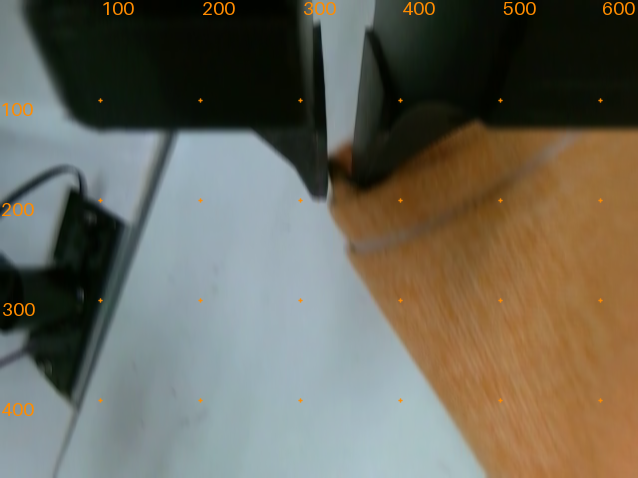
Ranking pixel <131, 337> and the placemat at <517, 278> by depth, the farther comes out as pixel <131, 337>.
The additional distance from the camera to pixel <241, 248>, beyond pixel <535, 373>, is 141 millimetres.
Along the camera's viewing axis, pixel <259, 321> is 295 millimetres out.
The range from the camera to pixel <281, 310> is 286 millimetres.
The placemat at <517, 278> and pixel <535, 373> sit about 44 millimetres from each other.
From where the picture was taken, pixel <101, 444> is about 372 millimetres away.
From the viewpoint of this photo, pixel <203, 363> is 318 millimetres away.
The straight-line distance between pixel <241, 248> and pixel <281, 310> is 60 millimetres.
